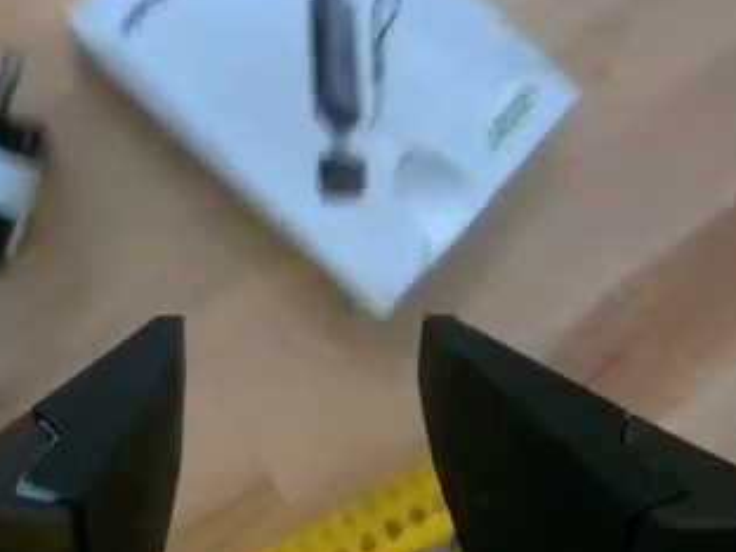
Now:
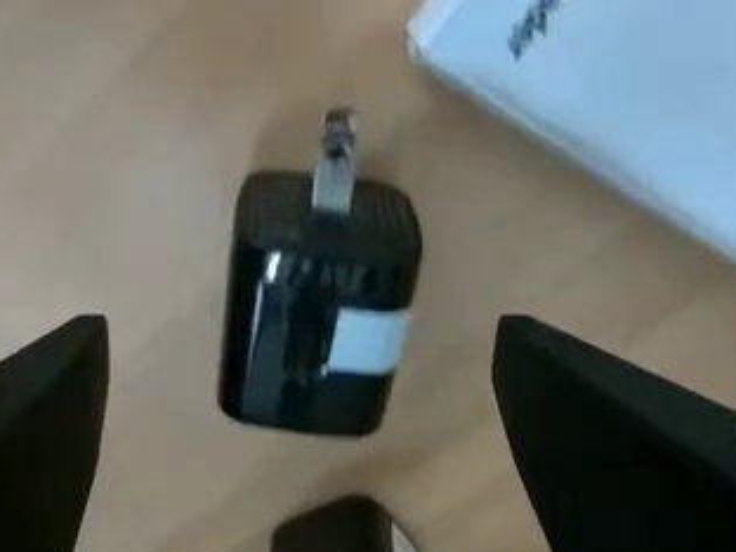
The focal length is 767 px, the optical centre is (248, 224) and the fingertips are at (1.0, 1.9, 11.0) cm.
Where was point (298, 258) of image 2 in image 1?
out of view
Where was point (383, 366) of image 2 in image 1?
[6, 210]
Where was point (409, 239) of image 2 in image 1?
[38, 126]
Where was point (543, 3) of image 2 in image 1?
[140, 7]
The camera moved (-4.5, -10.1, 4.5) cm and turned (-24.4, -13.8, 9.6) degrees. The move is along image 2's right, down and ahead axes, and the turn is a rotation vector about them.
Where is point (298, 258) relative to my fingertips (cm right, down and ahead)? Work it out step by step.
In image 1: out of view, so can't triangulate
Depth ≈ 12.4 cm
Right of the camera = (x - centre x) * depth / focal length = (298 - 248) * 12.4 / 767 = 0.8 cm
Down from the camera = (y - centre y) * depth / focal length = (258 - 224) * 12.4 / 767 = 0.5 cm
From the fingertips = (right, down, depth) - fingertips = (0.8, 0.5, 12.4) - (1.0, 1.9, 11.0) = (-0.2, -1.4, 1.4) cm
If I closed now, would that point be between the fingertips? no
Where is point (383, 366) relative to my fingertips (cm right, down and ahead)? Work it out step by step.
In image 1: (6, 210)
Lens distortion: small
Without the rotation = (6, 210) rotated by (24.4, 13.8, -9.6) degrees = (160, -103)
Disparity in y = -103 - 366 = -469 px
Pixels from centre = -103 - 224 = -327 px
Depth = (focal length * move down - pixels from centre * move ahead) / disparity = (767 * (-10.1) - (-327) * 4.5) / (-469) = (-7746.7 - (-1471.5)) / (-469) = -6275.2 / (-469) = 13.4 cm
Right of the camera = (x - centre x) * depth / focal length = (383 - 248) * 13.4 / 767 = 2.4 cm
Down from the camera = (y - centre y) * depth / focal length = (366 - 224) * 13.4 / 767 = 2.5 cm
From the fingertips = (right, down, depth) - fingertips = (2.4, 2.5, 13.4) - (1.0, 1.9, 11.0) = (1.4, 0.6, 2.4) cm
If I closed now, would that point be between the fingertips? no
